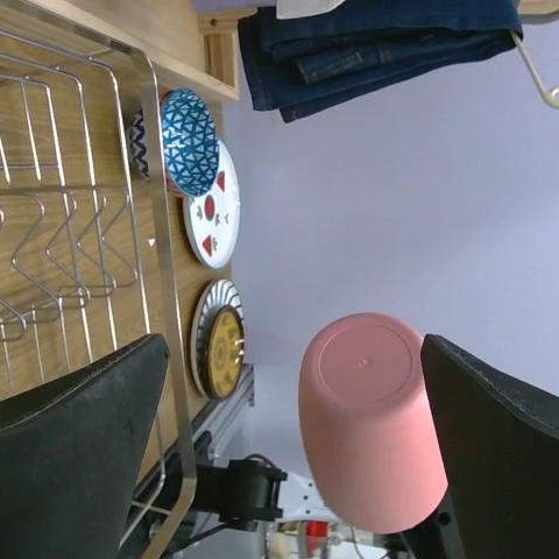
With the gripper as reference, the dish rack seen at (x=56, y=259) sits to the left.
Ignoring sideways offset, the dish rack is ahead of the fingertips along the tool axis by 200 mm.
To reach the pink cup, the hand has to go right.
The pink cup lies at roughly 173 mm from the camera.
